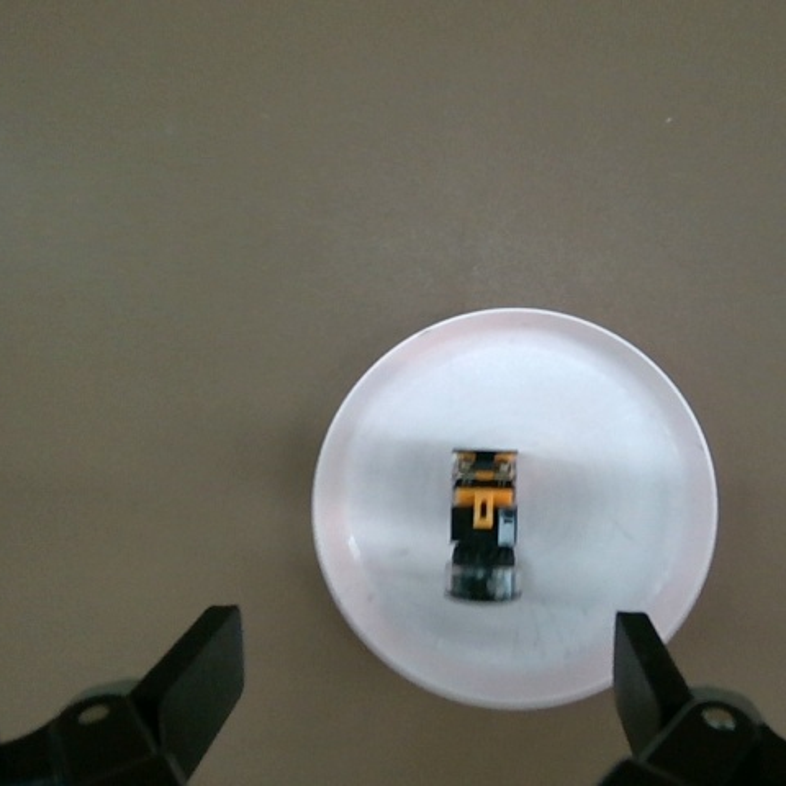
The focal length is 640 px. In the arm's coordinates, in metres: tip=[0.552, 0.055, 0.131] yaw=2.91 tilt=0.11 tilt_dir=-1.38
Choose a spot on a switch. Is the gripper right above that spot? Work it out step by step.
Switch: pixel (485, 526)
Where the gripper would land: (460, 527)
Error right in the picture ≈ 0.010 m
Error up in the picture ≈ 0.000 m
Picture right, in the arm's axes = (cos(yaw), sin(yaw)) = (cos(2.91), sin(2.91)) = (-0.973, 0.230)
Picture up, in the arm's axes = (-sin(yaw), cos(yaw)) = (-0.230, -0.973)
Move = error right * picture right + error up * picture up = 0.010 * (-0.973, 0.230) + 0.000 * (-0.230, -0.973) = (-0.010, 0.002) m
Goal = tip + move = (0.552, 0.055) + (-0.010, 0.002) = (0.542, 0.057) m
Length of the move = sqrt((-0.010)^2 + 0.002^2) = 0.010 m
Lined up (within 0.02 m)? 0.010 < 0.02, so yes
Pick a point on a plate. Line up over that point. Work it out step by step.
Plate: pixel (603, 424)
Where the gripper would land: (460, 527)
Error right in the picture ≈ 0.066 m
Error up in the picture ≈ 0.043 m
Picture right, in the arm's axes = (cos(yaw), sin(yaw)) = (cos(2.91), sin(2.91)) = (-0.973, 0.230)
Picture up, in the arm's axes = (-sin(yaw), cos(yaw)) = (-0.230, -0.973)
Move = error right * picture right + error up * picture up = 0.066 * (-0.973, 0.230) + 0.043 * (-0.230, -0.973) = (-0.074, -0.027) m
Goal = tip + move = (0.552, 0.055) + (-0.074, -0.027) = (0.478, 0.028) m
Length of the move = sqrt((-0.074)^2 + (-0.027)^2) = 0.079 m
Already lined up (within 0.02 m)? 0.079 >= 0.02, so no
